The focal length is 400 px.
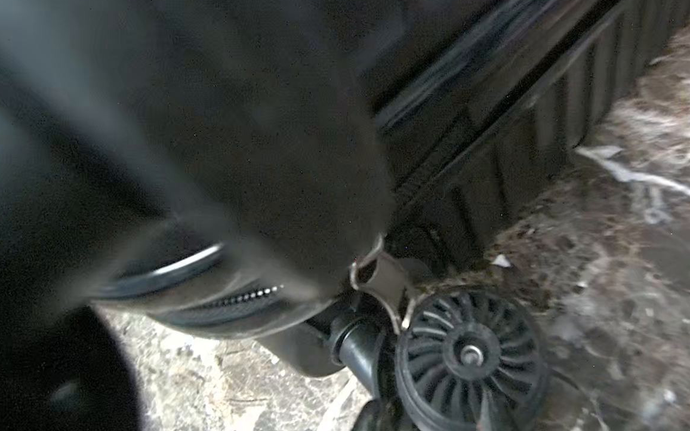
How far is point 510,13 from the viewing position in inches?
4.57

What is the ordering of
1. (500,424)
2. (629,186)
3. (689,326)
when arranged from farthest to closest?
(629,186)
(689,326)
(500,424)

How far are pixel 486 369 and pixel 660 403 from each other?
3.05 inches

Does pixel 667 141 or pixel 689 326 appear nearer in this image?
pixel 689 326

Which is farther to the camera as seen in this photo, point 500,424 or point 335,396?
point 335,396

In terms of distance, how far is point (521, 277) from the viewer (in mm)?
181

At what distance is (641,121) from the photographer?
7.56 inches

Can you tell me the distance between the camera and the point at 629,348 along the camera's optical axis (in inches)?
5.79

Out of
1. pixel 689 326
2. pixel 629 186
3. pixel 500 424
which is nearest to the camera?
pixel 500 424

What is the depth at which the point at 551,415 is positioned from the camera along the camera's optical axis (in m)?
0.150

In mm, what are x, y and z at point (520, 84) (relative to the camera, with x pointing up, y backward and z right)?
(46, -139, 66)

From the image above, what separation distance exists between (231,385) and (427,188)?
141 mm

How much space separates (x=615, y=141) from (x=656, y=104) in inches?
1.37

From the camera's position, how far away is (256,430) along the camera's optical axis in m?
0.200

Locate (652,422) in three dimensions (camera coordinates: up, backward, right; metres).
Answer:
(-0.072, -0.133, 0.113)

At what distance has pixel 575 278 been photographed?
16.9cm

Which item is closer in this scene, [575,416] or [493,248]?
[575,416]

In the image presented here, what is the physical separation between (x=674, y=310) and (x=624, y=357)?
1.14 inches

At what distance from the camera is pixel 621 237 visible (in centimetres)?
16.8

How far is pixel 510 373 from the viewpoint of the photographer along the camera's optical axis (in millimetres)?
121

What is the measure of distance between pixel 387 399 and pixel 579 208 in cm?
13.1

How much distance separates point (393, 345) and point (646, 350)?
10.4cm

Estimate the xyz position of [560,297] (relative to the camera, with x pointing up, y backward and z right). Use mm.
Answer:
(-35, -168, 98)
